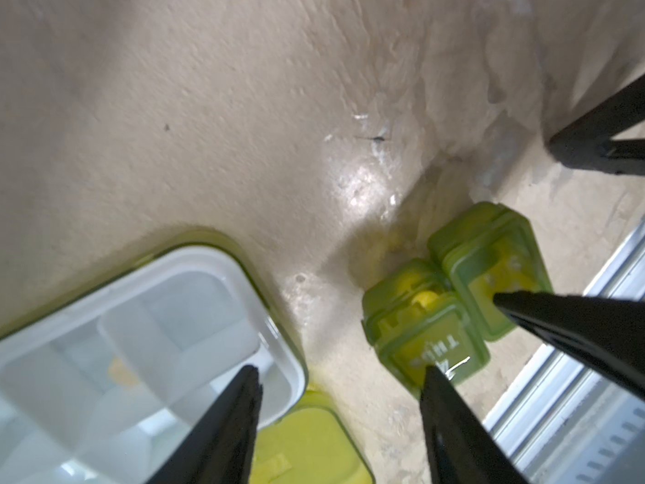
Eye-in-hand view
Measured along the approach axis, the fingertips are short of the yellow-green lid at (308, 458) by 0.3 in.
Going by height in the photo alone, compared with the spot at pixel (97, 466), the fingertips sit higher.
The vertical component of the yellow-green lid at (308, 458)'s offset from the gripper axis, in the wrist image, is 2.2 in down.
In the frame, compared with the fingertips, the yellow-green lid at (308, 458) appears lower.
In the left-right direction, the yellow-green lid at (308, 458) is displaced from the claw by 0.6 in to the left.
